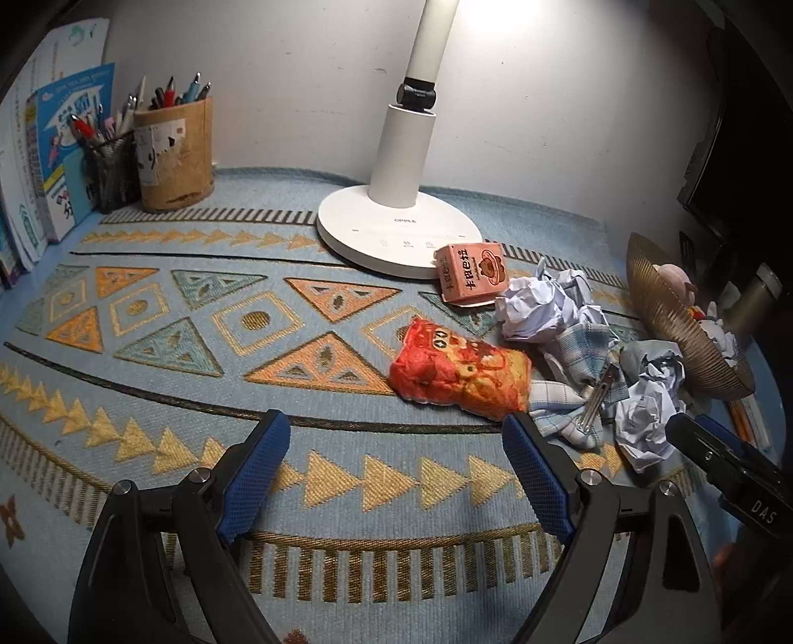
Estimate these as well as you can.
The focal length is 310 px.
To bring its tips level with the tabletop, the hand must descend 1 inch.
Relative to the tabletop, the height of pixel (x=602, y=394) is 1 inch.
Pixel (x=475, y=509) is 0 inches above the tabletop.
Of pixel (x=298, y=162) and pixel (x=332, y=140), pixel (x=298, y=162) is lower.
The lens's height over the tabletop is 6 inches.
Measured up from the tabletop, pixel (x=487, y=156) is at 3 inches.
